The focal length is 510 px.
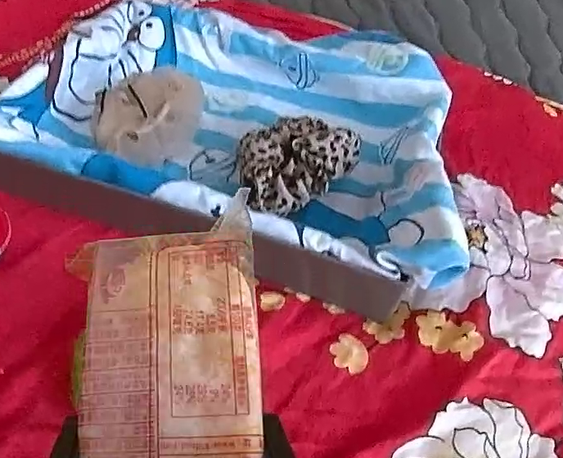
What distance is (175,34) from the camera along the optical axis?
38.7 cm

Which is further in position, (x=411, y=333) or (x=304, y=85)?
(x=304, y=85)

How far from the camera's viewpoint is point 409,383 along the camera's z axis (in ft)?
0.741

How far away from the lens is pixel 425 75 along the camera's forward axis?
344 mm

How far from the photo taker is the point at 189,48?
390 millimetres

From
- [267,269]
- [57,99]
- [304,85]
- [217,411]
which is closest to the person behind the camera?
[217,411]

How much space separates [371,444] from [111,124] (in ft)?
0.741

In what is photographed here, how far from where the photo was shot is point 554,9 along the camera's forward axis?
1.552 feet

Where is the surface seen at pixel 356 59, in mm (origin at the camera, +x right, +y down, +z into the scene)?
(60, -127, 364)

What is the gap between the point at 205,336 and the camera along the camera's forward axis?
0.090 meters

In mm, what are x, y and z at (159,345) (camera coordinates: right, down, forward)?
(-22, 21, 88)

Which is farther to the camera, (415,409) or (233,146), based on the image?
(233,146)

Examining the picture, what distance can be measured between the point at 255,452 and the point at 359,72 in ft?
1.047

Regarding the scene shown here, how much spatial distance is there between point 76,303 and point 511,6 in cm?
53.5

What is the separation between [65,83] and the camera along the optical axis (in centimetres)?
32.7

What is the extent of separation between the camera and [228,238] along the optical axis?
0.106m

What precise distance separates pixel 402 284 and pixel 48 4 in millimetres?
438

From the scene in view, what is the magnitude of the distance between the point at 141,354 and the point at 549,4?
58.4cm

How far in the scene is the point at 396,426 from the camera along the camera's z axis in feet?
0.689

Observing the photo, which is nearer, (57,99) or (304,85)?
(57,99)

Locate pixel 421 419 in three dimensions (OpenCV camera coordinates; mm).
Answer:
(67, 83, 212)

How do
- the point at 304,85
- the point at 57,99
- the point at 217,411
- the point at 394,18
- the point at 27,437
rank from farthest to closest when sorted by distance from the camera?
1. the point at 394,18
2. the point at 304,85
3. the point at 57,99
4. the point at 27,437
5. the point at 217,411

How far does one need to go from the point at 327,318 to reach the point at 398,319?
0.037 metres
